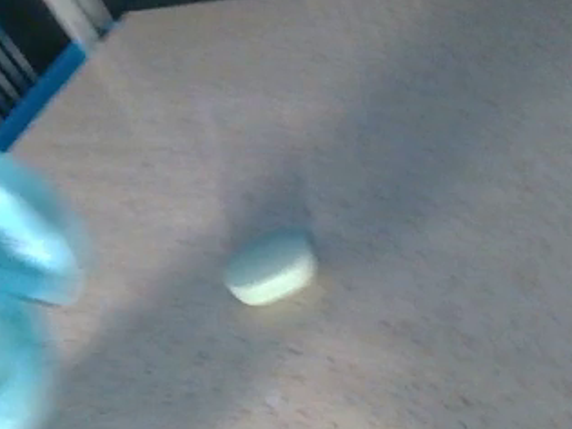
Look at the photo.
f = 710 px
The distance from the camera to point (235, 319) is 17.9 inches.
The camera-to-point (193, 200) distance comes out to 22.1 inches.
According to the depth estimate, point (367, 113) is 21.6 inches from the camera.
